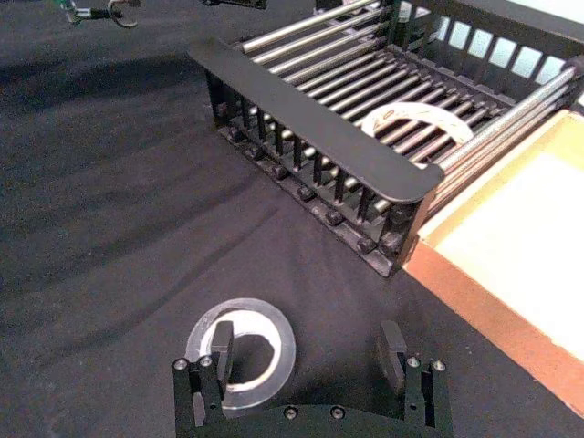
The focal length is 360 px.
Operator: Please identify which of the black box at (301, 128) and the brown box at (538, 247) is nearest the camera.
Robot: the black box
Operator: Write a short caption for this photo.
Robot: A robot gripper hovers near a roll of tape, with a rack holding a white ring and an open box nearby.
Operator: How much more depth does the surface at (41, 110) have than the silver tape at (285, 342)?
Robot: 0.183 m
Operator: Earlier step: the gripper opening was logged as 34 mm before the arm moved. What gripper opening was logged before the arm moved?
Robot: 34 mm
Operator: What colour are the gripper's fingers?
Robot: Black
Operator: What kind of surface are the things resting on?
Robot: A dark, wrinkled cloth
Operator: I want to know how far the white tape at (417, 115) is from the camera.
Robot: 0.327 m
